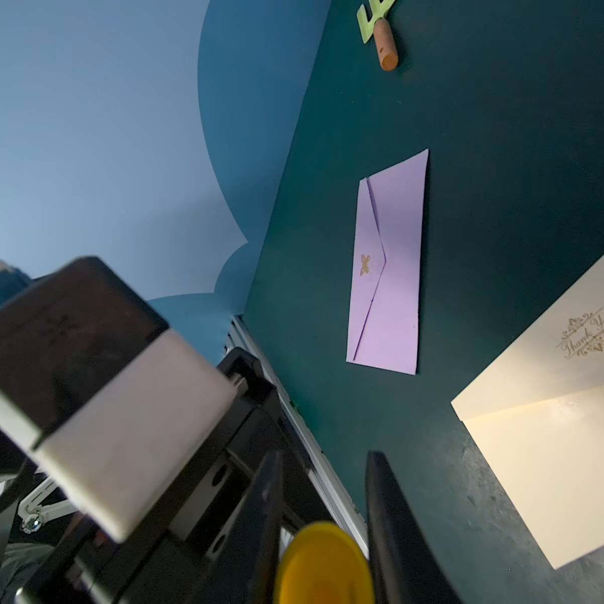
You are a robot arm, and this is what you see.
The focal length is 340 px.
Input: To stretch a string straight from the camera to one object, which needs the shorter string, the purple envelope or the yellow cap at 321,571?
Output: the yellow cap
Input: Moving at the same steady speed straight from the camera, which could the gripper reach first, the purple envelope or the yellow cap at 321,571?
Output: the yellow cap
